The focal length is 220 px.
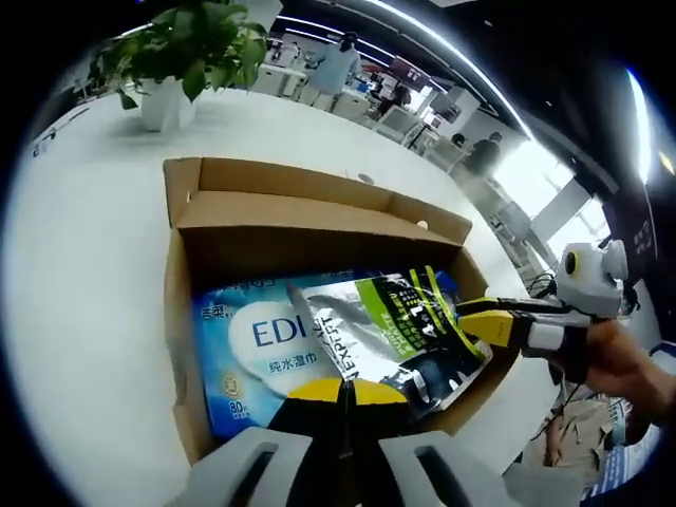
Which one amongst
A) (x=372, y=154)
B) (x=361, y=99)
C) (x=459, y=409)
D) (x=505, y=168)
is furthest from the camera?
(x=505, y=168)

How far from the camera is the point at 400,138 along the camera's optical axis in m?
2.254

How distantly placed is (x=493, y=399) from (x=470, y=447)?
0.323 ft

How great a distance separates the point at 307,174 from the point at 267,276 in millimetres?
166

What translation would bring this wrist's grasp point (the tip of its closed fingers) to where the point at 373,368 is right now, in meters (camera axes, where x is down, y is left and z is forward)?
(0.006, -0.018, 0.003)

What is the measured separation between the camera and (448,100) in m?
2.286

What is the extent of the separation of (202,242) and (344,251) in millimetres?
106

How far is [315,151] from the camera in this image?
430 mm

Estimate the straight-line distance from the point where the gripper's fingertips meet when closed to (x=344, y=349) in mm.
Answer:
8

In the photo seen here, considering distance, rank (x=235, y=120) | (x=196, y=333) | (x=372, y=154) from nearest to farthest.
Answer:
(x=196, y=333) < (x=235, y=120) < (x=372, y=154)

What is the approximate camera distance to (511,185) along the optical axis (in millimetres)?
3413

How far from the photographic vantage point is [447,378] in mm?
142

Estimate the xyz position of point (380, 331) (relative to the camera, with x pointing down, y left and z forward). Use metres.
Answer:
(0.038, -0.022, 0.149)

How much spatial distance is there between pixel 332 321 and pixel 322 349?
0.083ft

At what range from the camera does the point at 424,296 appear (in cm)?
19.2

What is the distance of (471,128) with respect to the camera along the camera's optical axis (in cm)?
397.4

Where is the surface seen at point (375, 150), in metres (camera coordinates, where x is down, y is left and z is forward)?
(-0.406, -0.088, 0.638)

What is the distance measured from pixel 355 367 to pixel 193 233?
4.78 inches

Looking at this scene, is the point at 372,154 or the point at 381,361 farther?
the point at 372,154

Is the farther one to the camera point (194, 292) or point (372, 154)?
point (372, 154)

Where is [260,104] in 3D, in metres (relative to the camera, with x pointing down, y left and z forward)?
(-0.560, 0.287, 0.523)

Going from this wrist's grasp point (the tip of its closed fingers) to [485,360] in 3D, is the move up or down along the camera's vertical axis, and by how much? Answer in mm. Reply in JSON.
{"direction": "down", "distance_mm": 30}

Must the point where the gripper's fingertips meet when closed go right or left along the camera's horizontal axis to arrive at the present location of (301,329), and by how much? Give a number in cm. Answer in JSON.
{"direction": "left", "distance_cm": 3.0}

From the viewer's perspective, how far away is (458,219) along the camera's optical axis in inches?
10.44

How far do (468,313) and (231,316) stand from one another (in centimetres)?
20.1

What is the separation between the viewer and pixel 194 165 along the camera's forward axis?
0.501 ft

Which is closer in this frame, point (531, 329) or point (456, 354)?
point (531, 329)
